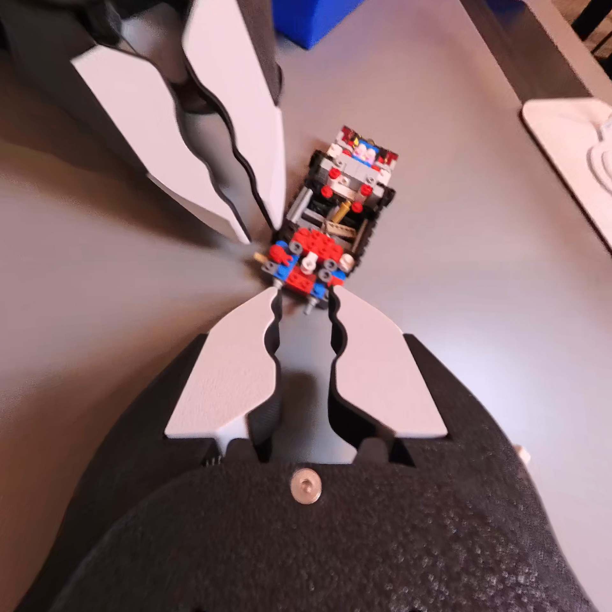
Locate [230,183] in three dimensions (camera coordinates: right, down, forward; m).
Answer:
(-0.054, -0.087, 0.183)

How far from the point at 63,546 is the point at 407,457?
0.07 m

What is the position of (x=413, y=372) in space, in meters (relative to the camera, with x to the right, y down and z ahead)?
(0.033, 0.020, 0.079)

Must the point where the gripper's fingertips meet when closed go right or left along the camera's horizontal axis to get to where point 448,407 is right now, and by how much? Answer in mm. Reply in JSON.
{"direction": "right", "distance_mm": 38}

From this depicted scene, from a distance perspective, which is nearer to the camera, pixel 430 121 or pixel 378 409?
pixel 378 409

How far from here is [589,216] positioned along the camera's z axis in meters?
0.25

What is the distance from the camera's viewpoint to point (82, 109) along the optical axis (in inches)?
3.98

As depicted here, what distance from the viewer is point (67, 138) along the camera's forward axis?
168mm

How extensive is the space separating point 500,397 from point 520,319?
0.07m

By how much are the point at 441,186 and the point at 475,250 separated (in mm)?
64

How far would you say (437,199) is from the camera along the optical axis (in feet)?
0.72

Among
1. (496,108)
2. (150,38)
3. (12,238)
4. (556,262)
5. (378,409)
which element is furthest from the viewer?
(496,108)

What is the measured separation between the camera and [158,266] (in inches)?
6.09

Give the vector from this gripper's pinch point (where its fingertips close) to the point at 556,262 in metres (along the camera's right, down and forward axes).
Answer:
(0.219, -0.030, 0.081)

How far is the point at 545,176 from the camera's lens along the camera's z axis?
0.857ft

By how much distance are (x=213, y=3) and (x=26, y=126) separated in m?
0.16

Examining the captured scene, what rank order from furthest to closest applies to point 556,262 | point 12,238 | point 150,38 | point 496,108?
point 496,108, point 556,262, point 12,238, point 150,38

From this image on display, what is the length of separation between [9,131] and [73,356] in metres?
0.15

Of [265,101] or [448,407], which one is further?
[265,101]

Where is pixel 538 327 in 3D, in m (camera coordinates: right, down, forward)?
(0.180, 0.016, 0.199)

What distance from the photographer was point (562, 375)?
0.619ft

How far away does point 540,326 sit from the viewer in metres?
0.20

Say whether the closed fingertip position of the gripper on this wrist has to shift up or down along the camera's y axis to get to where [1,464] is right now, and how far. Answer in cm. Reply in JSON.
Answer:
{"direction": "down", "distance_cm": 7.8}

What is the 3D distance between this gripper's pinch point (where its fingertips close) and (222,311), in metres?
0.05

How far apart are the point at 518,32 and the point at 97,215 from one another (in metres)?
0.56

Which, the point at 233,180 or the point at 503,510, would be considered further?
the point at 233,180

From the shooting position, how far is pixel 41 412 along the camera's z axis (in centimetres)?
12.2
